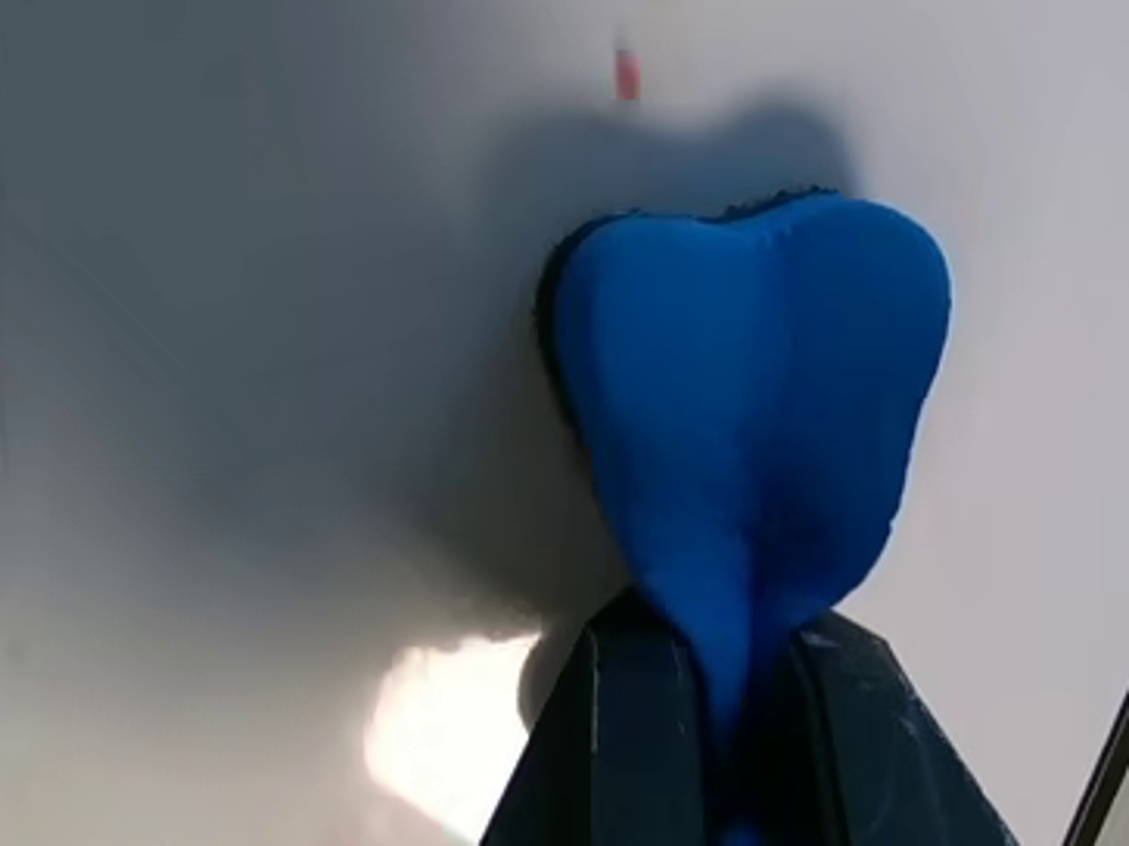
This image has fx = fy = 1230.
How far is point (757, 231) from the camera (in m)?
0.108
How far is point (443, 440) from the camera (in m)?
0.124
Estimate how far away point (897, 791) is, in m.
0.093
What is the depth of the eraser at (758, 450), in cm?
11.2
